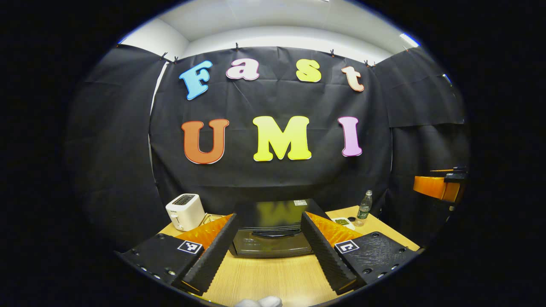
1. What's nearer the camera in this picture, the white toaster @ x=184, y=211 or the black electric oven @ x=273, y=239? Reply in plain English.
The black electric oven is closer to the camera.
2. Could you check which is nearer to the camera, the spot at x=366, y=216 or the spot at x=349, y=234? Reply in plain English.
The spot at x=349, y=234, it seems.
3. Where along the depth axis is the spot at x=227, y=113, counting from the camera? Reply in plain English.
I'd say 0.727 m.
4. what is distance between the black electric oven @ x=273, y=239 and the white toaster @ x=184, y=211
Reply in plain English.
approx 0.376 m
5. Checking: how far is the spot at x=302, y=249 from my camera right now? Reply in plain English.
It's 0.341 m away.
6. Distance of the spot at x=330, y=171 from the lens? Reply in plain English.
I'd estimate 0.745 m.
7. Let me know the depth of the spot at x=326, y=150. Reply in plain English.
I'd estimate 0.755 m.
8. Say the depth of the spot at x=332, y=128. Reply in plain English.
Depth: 0.761 m.
